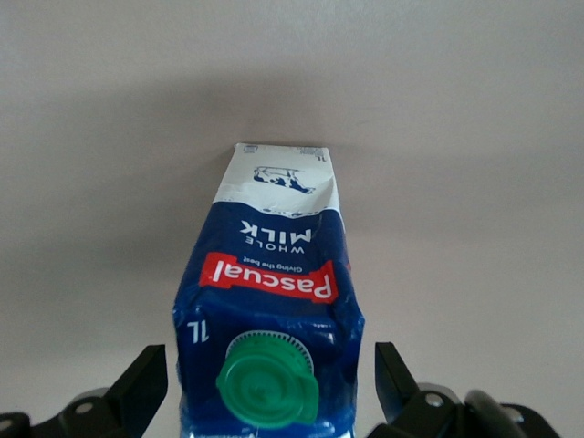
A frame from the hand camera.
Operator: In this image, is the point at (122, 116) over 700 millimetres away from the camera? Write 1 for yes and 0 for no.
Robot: 0
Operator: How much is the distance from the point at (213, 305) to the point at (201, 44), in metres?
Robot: approximately 0.206 metres
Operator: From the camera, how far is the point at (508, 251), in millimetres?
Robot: approximately 340 millimetres
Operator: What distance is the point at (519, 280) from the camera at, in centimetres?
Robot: approximately 35.7 centimetres
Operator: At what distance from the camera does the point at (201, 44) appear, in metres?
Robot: approximately 0.252 metres
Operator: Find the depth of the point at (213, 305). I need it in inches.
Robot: approximately 4.9 inches
